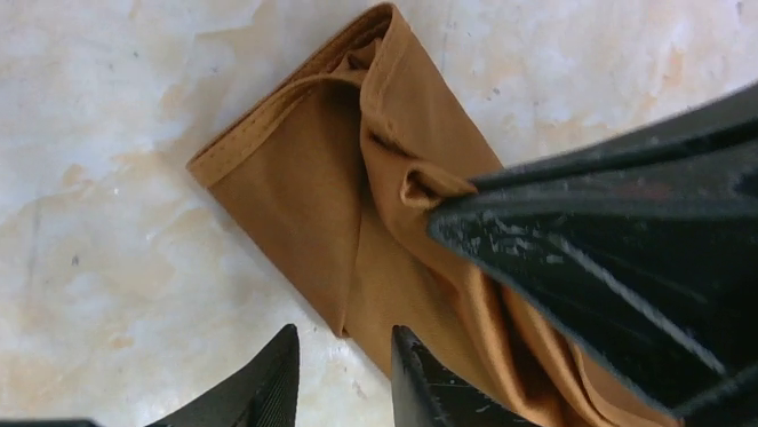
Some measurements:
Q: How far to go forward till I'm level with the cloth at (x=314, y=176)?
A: 5.3 centimetres
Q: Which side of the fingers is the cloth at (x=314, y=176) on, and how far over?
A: 1.1 centimetres to the left
